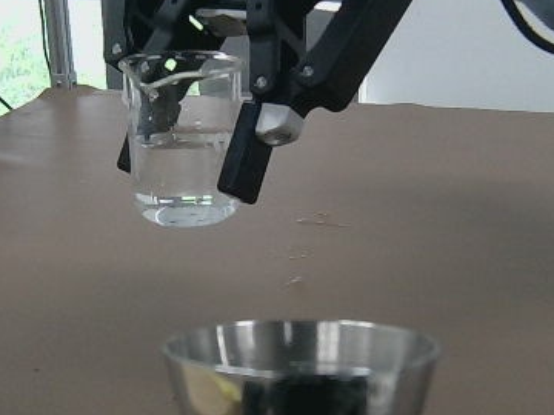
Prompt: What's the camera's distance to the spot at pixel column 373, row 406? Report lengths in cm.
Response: 10.8 cm

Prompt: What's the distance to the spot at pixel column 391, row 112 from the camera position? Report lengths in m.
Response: 1.080 m

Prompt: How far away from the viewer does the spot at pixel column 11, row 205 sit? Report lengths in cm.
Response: 71.1 cm

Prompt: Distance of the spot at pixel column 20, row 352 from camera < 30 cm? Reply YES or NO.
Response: NO

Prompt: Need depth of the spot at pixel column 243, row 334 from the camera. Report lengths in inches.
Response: 5.6 in

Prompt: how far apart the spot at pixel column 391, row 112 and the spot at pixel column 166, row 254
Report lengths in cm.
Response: 56.6 cm

